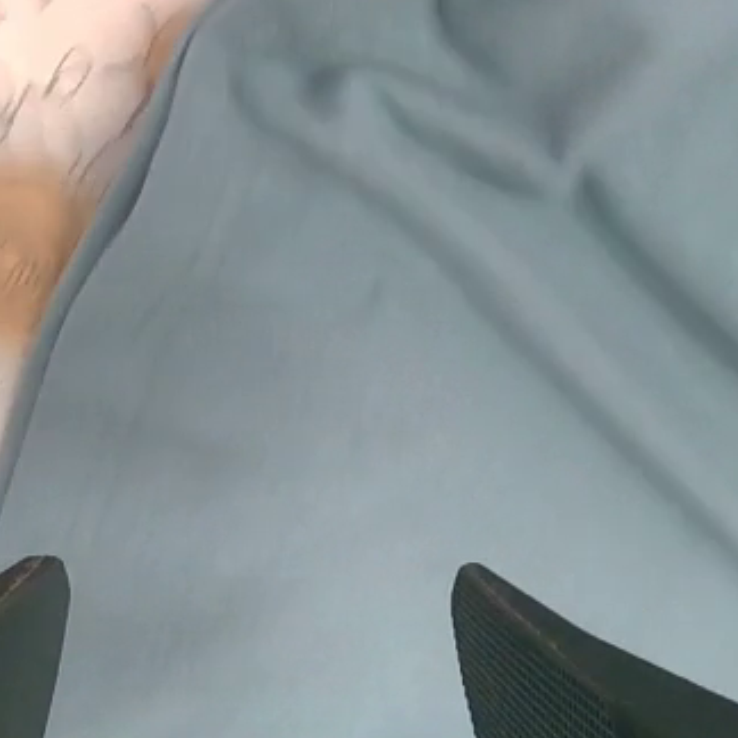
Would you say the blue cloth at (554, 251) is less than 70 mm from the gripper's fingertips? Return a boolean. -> False
